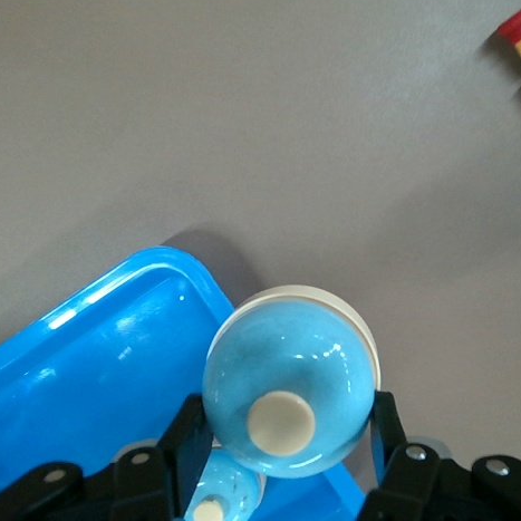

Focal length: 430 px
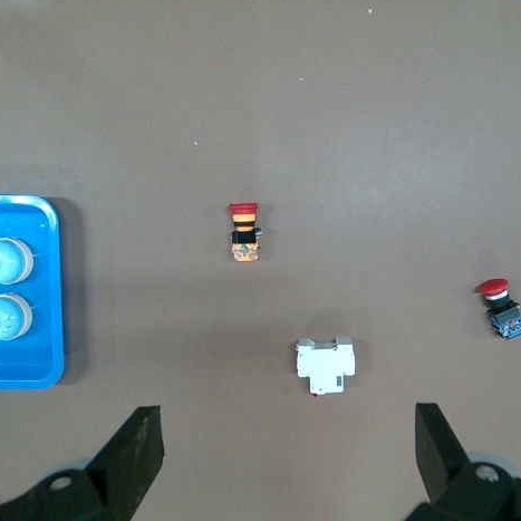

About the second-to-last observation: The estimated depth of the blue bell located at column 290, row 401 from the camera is 4.8 inches.
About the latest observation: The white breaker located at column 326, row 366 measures 3.1 inches across.
